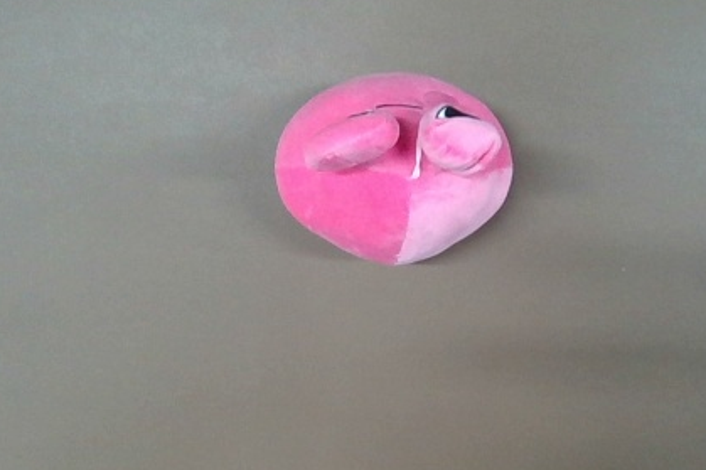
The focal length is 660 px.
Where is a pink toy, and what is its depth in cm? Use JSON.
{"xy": [393, 162], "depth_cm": 44.5}
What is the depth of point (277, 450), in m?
0.662
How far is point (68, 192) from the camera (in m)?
0.604
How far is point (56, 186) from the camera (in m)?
0.603
